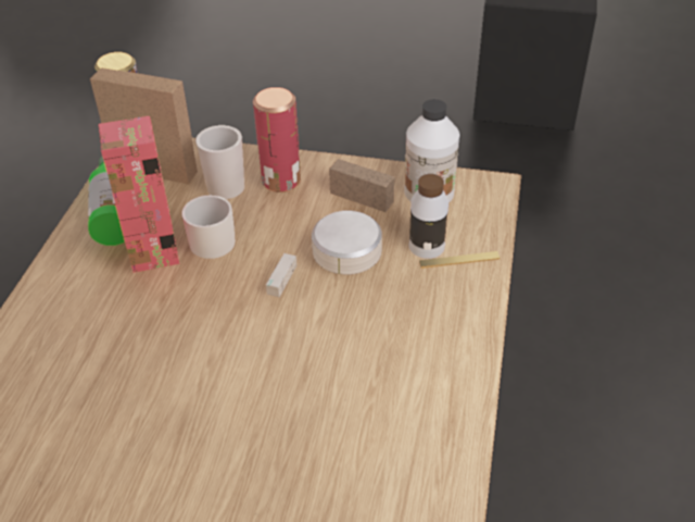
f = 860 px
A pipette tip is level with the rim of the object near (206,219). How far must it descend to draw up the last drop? 50 millimeters
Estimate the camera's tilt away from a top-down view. 46°
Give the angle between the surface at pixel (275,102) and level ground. 2°
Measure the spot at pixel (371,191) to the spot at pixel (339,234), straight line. 99 millimeters
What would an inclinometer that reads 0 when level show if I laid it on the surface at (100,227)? 90°
